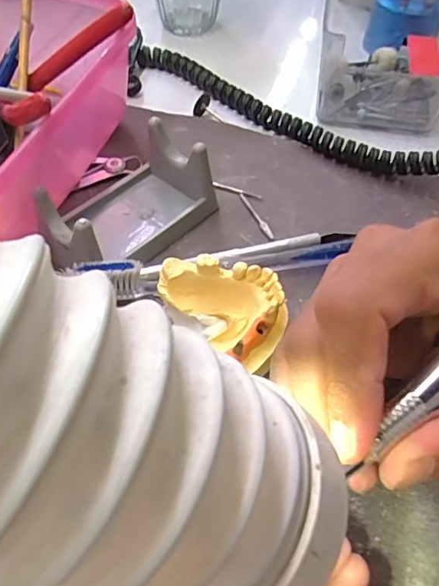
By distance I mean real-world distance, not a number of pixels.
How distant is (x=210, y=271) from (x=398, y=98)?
9.34 inches

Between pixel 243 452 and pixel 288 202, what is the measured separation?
255 mm

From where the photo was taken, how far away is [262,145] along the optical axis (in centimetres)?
35.8

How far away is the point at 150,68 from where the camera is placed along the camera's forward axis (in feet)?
1.39

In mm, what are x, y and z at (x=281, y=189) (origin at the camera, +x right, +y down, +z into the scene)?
(39, -62, 327)

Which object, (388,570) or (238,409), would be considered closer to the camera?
(238,409)

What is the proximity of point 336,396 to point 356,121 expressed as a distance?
28.7 centimetres

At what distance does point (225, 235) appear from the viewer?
30.1 centimetres

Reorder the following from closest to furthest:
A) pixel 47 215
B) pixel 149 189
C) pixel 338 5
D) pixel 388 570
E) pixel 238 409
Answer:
pixel 238 409 < pixel 388 570 < pixel 47 215 < pixel 149 189 < pixel 338 5

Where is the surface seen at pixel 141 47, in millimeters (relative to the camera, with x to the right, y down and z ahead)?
(-62, -188, 423)

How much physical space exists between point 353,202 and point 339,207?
0.01m

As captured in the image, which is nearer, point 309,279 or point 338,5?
point 309,279

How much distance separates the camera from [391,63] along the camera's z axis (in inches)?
15.96

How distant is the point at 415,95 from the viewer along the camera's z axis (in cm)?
37.9

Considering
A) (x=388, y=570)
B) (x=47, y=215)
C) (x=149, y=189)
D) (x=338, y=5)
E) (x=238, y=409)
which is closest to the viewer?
(x=238, y=409)

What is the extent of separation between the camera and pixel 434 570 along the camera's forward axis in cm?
18.1

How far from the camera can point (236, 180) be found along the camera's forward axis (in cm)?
33.2

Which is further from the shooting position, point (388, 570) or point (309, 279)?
point (309, 279)

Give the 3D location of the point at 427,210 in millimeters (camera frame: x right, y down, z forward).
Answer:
(130, -48, 319)

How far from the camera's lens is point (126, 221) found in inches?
11.90

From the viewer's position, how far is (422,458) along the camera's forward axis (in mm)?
134

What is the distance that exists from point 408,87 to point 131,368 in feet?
1.22

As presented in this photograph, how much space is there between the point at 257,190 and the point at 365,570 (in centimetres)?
23.8
